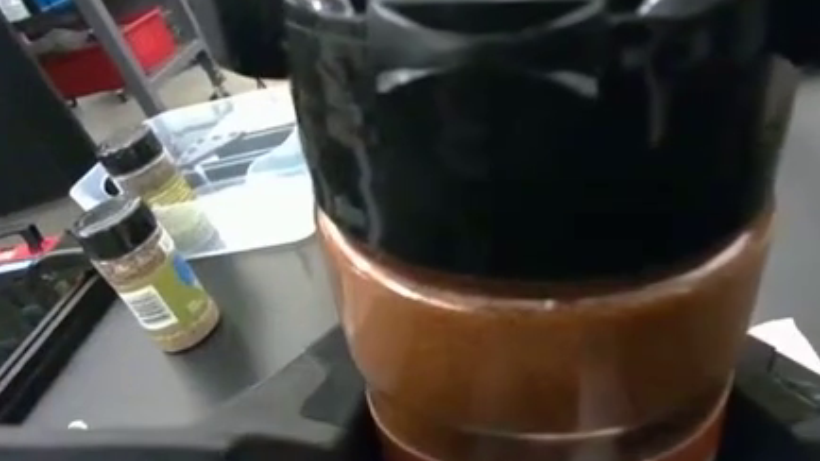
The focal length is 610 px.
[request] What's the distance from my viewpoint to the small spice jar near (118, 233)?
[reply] Approximately 36.5 centimetres.
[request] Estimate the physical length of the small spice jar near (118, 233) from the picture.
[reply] About 11.0 centimetres, I think.
